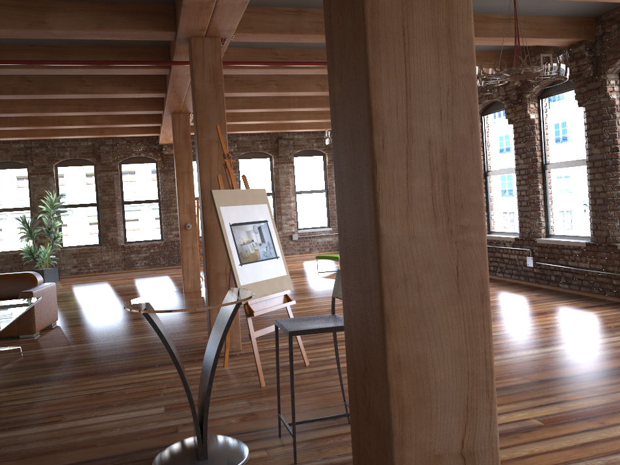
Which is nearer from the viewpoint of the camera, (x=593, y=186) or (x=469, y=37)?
(x=469, y=37)

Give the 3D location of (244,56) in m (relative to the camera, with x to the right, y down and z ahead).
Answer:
(-0.81, -2.20, 7.09)

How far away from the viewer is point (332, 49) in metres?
1.53

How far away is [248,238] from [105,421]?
1.75 m

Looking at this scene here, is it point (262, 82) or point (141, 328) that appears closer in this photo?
point (141, 328)

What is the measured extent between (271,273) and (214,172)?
128 centimetres

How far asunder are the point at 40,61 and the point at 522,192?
652cm

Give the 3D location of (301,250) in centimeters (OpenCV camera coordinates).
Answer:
(-22, 48, 1544)

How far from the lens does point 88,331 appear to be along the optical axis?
23.5ft

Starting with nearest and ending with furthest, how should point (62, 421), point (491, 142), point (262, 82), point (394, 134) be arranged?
point (394, 134)
point (62, 421)
point (262, 82)
point (491, 142)

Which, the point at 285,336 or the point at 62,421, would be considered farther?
the point at 285,336

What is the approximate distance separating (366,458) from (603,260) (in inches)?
255

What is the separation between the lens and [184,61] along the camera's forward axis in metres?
6.27

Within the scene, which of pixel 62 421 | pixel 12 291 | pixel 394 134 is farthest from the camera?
pixel 12 291

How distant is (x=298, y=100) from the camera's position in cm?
1031

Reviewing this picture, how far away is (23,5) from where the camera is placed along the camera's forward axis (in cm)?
508

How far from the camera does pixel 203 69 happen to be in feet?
18.1

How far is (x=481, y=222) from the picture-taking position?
1411 mm

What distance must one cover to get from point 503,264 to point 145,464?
702 centimetres

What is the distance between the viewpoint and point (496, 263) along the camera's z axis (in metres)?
9.20

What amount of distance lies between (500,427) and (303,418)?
1230 mm

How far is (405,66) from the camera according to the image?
134cm

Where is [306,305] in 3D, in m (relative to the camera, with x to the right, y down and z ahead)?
(-0.05, 1.00, 7.97)
